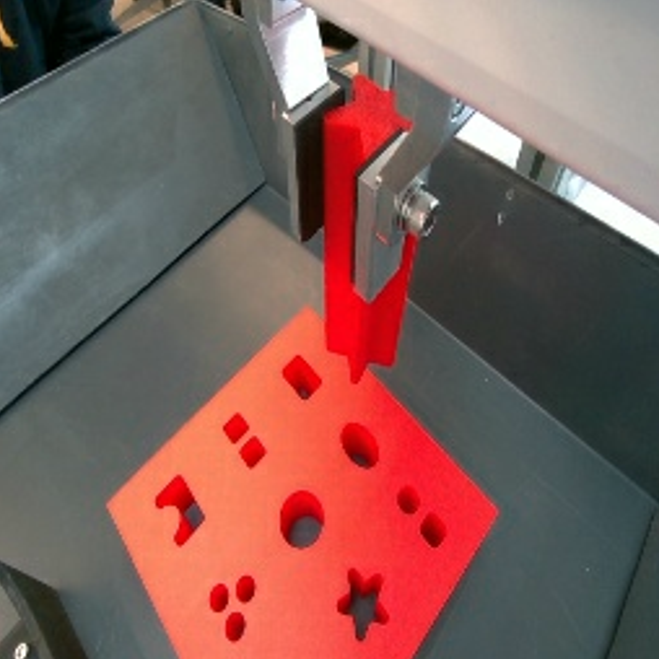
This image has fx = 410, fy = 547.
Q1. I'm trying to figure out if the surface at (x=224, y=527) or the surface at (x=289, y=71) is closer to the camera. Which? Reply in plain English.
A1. The surface at (x=289, y=71) is the nearer one.

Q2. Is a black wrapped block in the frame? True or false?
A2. False

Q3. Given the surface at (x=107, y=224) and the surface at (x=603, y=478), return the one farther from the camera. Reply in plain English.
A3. Looks like the surface at (x=107, y=224).

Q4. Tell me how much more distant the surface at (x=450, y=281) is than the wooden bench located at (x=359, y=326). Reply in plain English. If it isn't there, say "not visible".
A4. not visible

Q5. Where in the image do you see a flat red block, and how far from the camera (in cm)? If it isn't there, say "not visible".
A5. (x=190, y=491), 35.2cm

